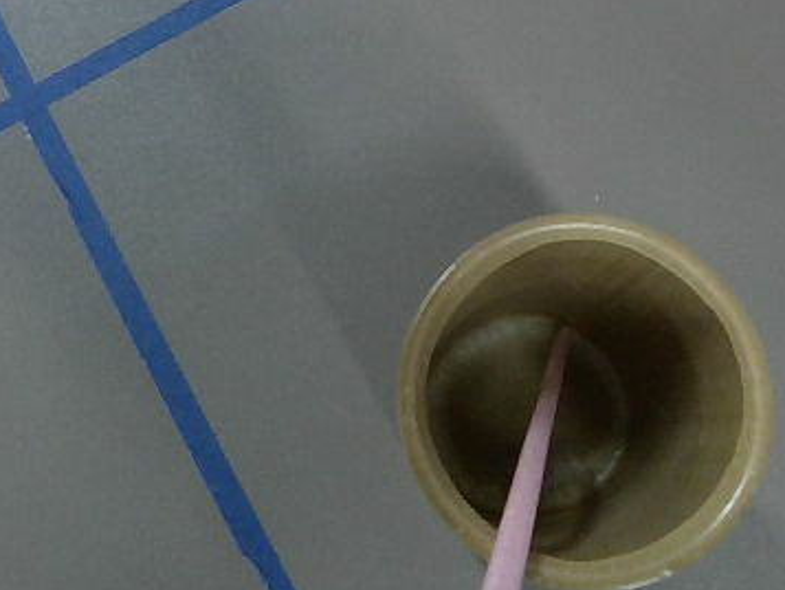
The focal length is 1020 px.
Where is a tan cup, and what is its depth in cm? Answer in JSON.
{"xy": [643, 285], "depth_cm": 26.1}
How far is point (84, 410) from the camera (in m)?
0.348
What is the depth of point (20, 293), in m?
0.360
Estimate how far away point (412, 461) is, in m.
0.225
